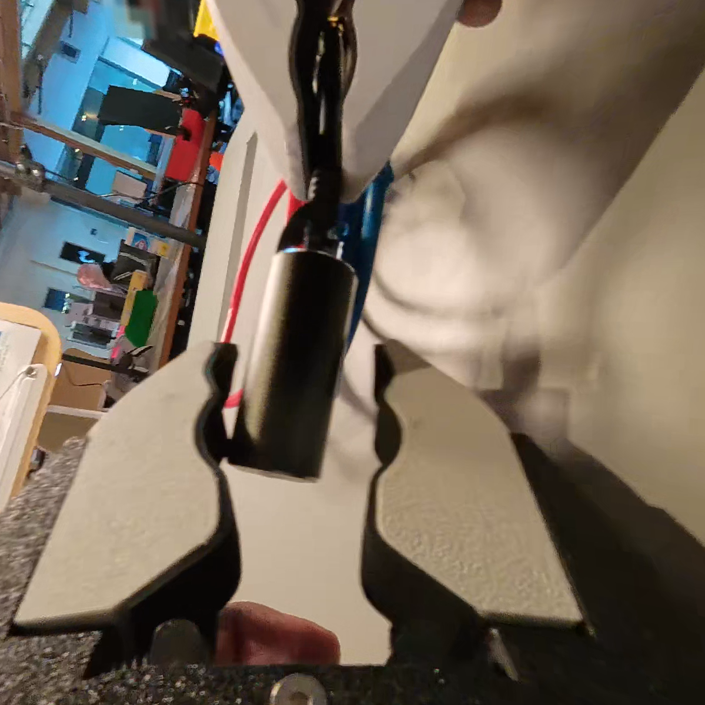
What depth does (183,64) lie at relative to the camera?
1805 mm

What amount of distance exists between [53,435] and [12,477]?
4.463 feet

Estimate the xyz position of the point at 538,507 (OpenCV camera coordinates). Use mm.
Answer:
(30, 26, 80)

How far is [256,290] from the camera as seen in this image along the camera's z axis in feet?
1.37

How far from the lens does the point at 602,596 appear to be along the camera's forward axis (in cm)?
6.6

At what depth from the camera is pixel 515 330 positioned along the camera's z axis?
155 mm

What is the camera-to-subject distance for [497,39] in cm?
21.1

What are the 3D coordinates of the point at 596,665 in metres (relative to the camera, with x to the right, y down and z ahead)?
(0.029, 0.038, 0.058)

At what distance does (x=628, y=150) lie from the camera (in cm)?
14.2

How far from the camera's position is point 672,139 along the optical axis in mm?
132

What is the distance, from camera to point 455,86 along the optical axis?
229 mm

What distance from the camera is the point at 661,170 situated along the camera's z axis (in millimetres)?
132

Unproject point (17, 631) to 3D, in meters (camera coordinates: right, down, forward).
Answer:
(-0.043, 0.036, 0.053)
